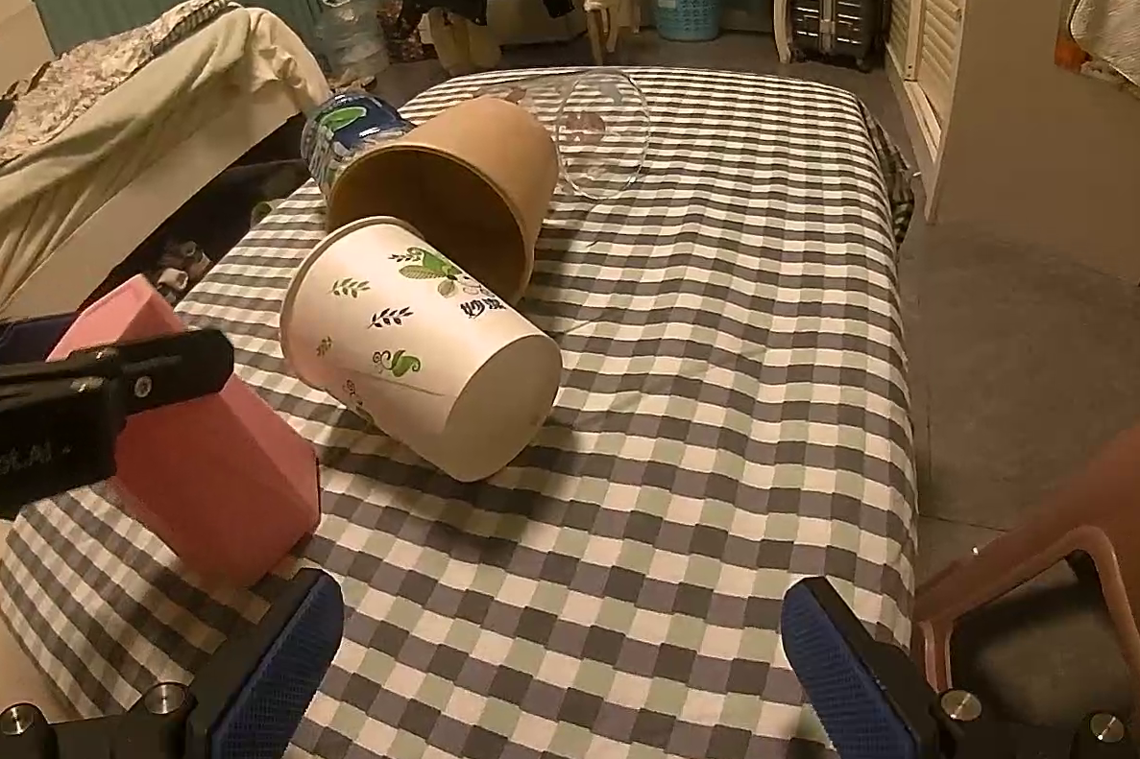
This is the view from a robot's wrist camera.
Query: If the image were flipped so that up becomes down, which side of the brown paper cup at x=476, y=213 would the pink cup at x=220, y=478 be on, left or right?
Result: left
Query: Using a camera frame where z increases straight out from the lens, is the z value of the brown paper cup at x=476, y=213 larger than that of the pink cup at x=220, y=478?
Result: yes
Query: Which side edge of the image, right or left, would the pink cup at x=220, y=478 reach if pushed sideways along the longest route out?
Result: right
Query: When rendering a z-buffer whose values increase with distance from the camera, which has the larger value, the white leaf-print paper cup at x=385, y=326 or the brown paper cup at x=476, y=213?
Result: the brown paper cup
